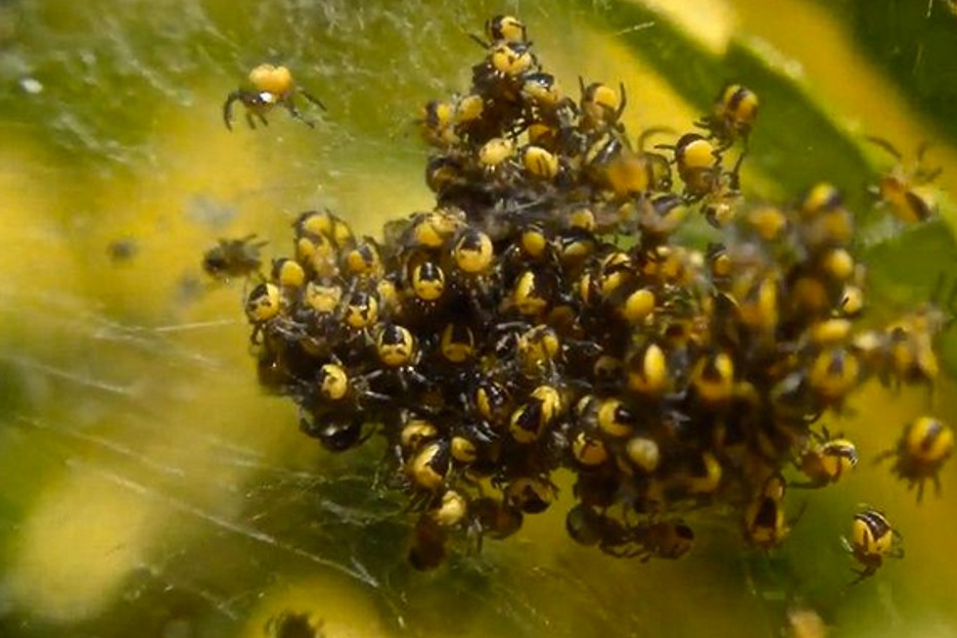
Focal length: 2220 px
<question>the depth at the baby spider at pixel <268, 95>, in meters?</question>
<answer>0.067 meters.</answer>
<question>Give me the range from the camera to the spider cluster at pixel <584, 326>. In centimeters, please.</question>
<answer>Roughly 6.0 centimeters.</answer>
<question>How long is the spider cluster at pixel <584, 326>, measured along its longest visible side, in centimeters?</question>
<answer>1.8 centimeters.</answer>
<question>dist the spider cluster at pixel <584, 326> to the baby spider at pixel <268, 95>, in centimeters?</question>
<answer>1.4 centimeters</answer>
